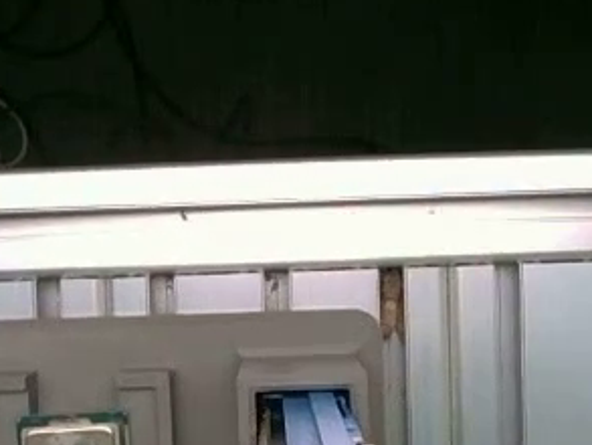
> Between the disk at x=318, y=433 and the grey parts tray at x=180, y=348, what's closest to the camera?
The disk is nearer the lens.
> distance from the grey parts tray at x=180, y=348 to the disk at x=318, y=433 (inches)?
It comes to 3.6 in.
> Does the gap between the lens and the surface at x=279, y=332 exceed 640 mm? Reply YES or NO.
NO
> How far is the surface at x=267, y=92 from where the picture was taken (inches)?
Close to 43.7 in.
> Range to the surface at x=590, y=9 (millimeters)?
The camera is 1118 mm from the surface at x=590, y=9.
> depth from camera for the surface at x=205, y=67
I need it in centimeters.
That's 111.1 cm.
